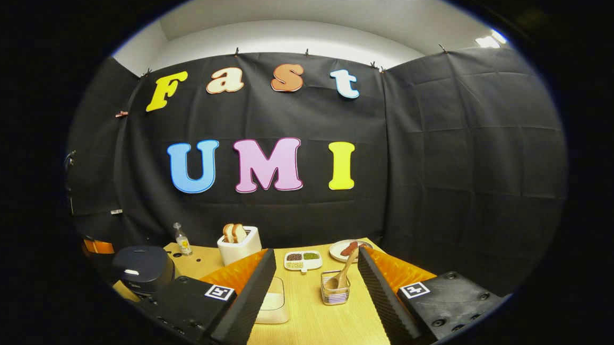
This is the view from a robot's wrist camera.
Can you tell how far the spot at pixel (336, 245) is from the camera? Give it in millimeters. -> 763
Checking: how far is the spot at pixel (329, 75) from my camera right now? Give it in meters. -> 1.11
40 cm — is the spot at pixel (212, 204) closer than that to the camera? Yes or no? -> No.
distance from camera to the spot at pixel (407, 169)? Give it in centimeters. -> 102
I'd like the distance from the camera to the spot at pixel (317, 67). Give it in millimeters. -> 1088
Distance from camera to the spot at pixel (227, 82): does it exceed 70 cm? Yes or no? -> Yes.
